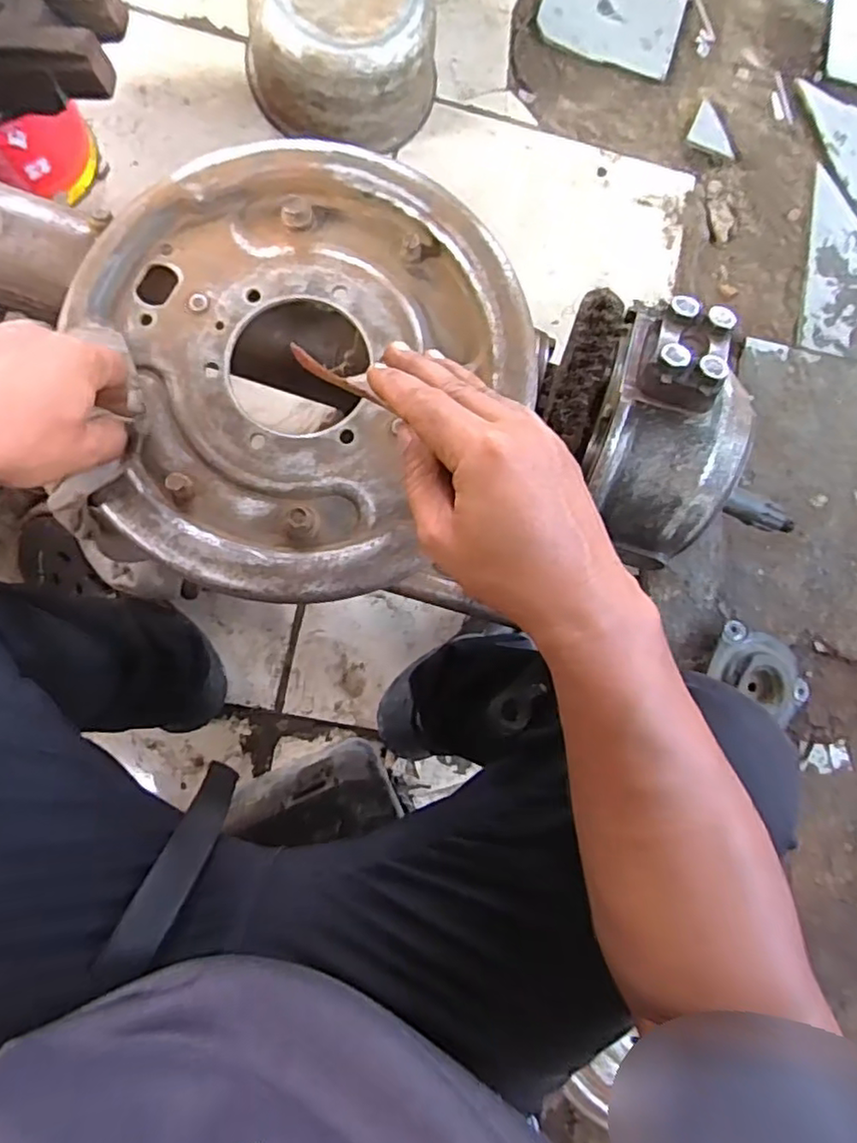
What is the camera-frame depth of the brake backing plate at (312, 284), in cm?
41.5
